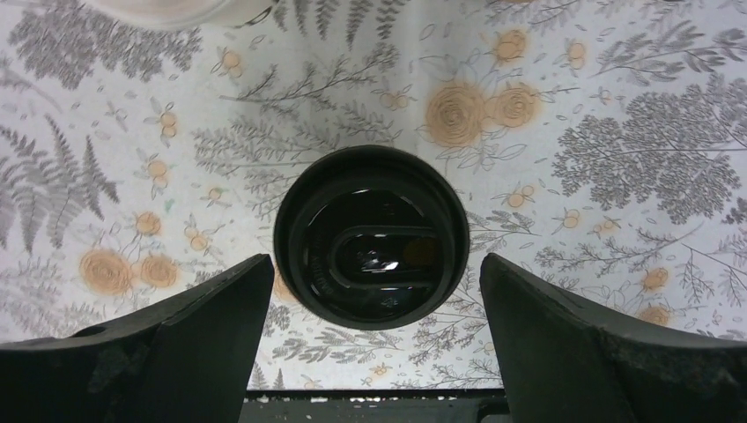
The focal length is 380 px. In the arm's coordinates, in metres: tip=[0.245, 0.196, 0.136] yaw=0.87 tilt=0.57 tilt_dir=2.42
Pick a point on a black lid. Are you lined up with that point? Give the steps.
Black lid: at (372, 233)
Going straight down, the gripper lands at: (375, 251)
Error right in the image: about -0.001 m
Error up in the image: about 0.008 m
Image right, in the arm's axes = (cos(yaw), sin(yaw)) = (cos(0.87), sin(0.87)) = (0.645, 0.764)
Image up, in the arm's axes = (-sin(yaw), cos(yaw)) = (-0.764, 0.645)
Move = error right * image right + error up * image up = -0.001 * (0.645, 0.764) + 0.008 * (-0.764, 0.645) = (-0.007, 0.004) m
New position = tip + move = (0.245, 0.196) + (-0.007, 0.004) = (0.238, 0.200) m
Distance to move = sqrt((-0.007)^2 + 0.004^2) = 0.008 m
Lined up (within 0.02 m)? 0.008 < 0.02, so yes
